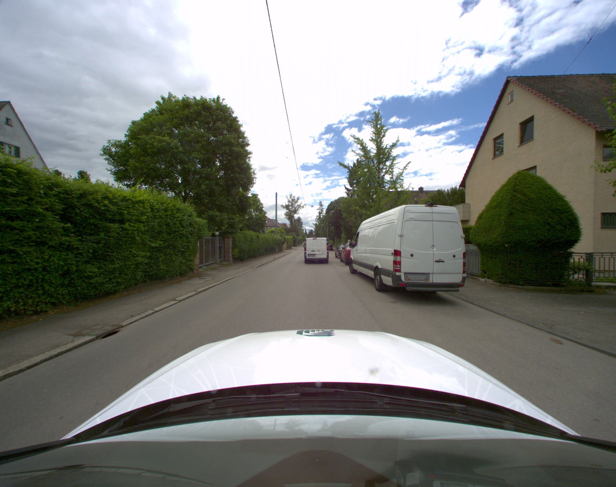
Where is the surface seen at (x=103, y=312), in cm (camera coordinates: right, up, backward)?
(-472, -157, -520)

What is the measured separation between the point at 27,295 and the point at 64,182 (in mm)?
2370

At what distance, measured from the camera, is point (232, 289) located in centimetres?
805

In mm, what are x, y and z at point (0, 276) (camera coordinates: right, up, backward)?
(-5532, -601, -4085)

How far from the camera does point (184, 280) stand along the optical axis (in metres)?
9.53

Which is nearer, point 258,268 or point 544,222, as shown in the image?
point 544,222

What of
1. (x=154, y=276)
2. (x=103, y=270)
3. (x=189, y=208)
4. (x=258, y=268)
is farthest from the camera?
(x=258, y=268)

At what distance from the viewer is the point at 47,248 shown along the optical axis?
476 cm

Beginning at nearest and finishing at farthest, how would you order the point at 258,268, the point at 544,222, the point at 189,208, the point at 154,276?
the point at 544,222
the point at 154,276
the point at 189,208
the point at 258,268

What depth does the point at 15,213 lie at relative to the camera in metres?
4.14

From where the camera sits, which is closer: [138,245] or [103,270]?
[103,270]

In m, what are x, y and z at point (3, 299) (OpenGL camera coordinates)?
(-5.65, -1.03, -4.22)

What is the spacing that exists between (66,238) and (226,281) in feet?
18.2

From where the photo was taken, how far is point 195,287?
823 cm

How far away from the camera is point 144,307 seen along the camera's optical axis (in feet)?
18.6

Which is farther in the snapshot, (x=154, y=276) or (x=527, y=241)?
(x=154, y=276)

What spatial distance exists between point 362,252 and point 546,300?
545 cm

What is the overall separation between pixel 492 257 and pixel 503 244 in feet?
2.16

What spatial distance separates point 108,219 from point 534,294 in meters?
11.8

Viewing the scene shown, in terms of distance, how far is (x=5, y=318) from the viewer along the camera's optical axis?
431cm

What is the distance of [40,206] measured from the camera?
4492 millimetres

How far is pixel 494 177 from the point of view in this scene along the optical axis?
620 inches

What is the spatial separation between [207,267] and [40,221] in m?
8.56
